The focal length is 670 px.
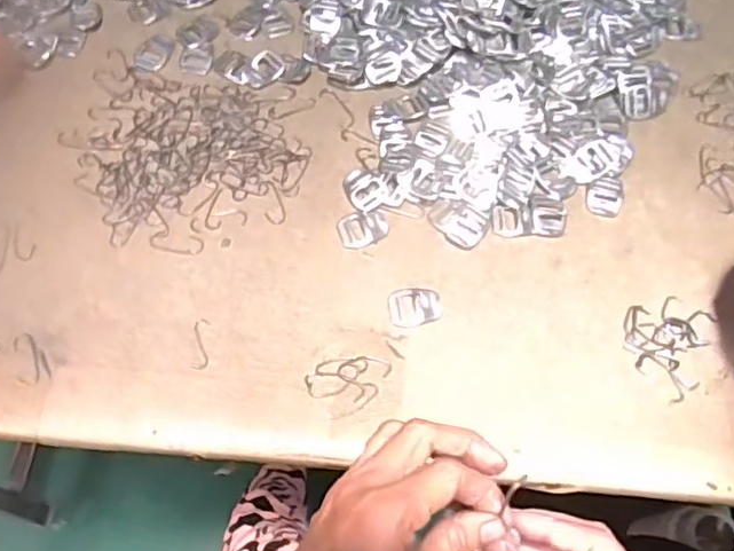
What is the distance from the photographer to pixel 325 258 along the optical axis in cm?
51.9

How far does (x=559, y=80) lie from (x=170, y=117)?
342 millimetres

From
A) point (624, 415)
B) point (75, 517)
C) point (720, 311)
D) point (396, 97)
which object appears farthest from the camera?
point (75, 517)

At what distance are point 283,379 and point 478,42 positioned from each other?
0.34m

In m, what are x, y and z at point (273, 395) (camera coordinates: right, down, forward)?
(-0.066, 0.085, 0.465)

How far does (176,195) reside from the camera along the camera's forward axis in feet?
1.76

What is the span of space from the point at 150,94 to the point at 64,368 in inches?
10.20

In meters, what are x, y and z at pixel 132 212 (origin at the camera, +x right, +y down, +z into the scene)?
(-0.189, -0.051, 0.528)

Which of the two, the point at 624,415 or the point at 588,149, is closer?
the point at 624,415

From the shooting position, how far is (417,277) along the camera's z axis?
0.52 meters

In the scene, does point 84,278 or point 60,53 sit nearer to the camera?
point 84,278

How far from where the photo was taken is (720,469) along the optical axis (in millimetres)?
457

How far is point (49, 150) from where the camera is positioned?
0.55m

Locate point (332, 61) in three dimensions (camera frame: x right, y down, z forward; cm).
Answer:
(-3.2, -19.5, 60.8)

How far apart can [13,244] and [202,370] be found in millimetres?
187

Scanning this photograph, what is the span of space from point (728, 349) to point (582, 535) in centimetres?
27.5

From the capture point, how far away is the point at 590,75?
59.9cm

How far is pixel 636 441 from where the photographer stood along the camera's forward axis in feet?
1.52

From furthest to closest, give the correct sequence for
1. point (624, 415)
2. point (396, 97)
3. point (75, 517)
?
point (75, 517)
point (396, 97)
point (624, 415)

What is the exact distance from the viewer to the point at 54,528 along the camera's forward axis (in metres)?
1.14

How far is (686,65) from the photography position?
0.63 metres

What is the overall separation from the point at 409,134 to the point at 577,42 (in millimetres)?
178

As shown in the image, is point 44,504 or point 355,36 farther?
point 44,504
